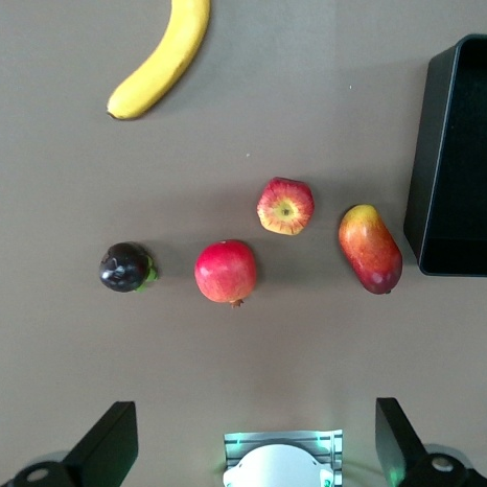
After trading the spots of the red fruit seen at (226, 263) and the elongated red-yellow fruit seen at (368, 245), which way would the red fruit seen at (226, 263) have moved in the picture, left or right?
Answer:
right
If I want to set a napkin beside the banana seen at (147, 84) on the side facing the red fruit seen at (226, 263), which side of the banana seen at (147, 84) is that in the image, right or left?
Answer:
right
